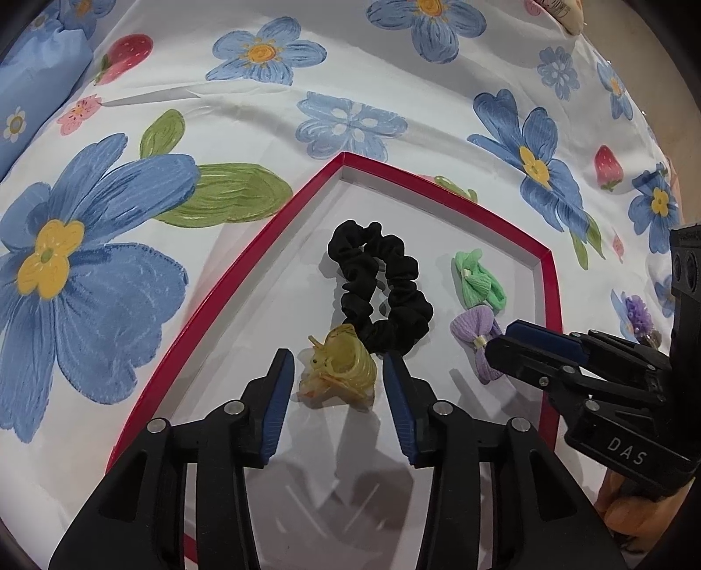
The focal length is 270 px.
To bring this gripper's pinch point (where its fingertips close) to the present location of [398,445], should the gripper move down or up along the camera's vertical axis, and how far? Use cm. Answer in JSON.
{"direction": "down", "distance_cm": 4.9}

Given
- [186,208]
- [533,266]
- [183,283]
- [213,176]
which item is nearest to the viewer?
[183,283]

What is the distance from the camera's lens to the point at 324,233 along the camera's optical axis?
7.60 inches

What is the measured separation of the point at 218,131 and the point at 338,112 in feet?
0.40

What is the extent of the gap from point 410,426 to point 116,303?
16.8 centimetres

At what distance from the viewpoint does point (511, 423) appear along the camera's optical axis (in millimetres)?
64

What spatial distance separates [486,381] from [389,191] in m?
0.17

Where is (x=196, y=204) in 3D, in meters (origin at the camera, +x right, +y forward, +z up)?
(-0.103, 0.171, 0.061)

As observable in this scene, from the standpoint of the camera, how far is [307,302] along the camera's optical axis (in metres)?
0.16

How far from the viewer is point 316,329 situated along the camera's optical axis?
0.507ft

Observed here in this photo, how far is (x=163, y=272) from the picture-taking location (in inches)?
5.60

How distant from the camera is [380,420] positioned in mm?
132

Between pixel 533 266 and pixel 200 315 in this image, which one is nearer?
pixel 200 315

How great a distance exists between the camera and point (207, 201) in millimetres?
175

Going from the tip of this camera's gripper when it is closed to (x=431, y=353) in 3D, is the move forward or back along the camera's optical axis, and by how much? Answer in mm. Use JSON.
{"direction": "forward", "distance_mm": 26}

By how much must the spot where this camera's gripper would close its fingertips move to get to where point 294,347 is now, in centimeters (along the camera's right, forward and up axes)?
(-2.4, 1.6, 0.2)

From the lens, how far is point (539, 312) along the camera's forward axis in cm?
18.1

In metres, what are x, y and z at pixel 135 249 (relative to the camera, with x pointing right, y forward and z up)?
(-0.136, 0.142, 0.026)

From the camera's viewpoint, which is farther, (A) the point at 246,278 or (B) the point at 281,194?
(B) the point at 281,194

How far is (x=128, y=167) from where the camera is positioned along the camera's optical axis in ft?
0.56

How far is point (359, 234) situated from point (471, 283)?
0.09 metres

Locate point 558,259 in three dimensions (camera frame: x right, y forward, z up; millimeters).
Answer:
(250, 231, 33)

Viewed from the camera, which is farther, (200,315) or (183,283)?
(183,283)

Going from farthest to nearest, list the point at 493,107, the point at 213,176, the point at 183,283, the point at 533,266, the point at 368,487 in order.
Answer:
the point at 493,107
the point at 533,266
the point at 213,176
the point at 183,283
the point at 368,487

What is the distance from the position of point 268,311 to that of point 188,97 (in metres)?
0.26

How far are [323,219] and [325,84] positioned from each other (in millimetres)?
194

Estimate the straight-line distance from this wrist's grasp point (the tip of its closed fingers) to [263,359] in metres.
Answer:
0.04
